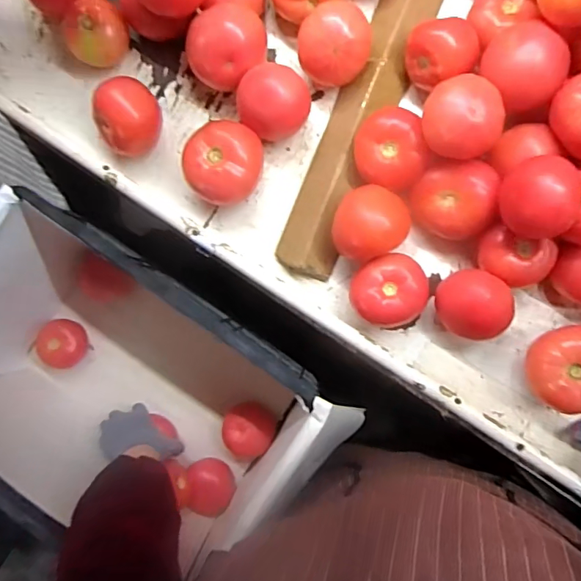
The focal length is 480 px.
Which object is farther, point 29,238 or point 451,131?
point 29,238

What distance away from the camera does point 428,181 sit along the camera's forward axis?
51.3 cm

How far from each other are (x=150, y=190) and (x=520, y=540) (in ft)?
1.670

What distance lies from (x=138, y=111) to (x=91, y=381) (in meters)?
0.481

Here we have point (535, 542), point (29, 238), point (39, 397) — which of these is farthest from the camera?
point (39, 397)

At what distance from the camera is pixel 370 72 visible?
1.793 ft

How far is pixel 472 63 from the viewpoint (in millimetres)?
511

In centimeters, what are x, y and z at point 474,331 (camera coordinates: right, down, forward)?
(19.5, 4.4, 50.5)

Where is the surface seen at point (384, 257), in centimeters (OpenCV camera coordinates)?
(10.0, -3.5, 50.7)

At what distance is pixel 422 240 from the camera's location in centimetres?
56.2

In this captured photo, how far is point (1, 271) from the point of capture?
2.081ft

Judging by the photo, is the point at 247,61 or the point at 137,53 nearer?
the point at 247,61

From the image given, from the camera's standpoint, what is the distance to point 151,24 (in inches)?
22.59

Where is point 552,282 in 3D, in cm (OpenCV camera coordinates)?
(29.1, -0.9, 53.0)

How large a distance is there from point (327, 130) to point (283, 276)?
183 millimetres

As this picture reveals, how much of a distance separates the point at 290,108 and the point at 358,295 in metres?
0.218

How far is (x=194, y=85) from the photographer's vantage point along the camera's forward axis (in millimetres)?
592

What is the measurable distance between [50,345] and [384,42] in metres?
0.656

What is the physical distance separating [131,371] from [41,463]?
0.196m

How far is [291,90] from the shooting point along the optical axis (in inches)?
20.48

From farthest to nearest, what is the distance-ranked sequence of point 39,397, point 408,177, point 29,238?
1. point 39,397
2. point 29,238
3. point 408,177

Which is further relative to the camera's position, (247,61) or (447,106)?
(247,61)

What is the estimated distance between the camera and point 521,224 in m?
0.450
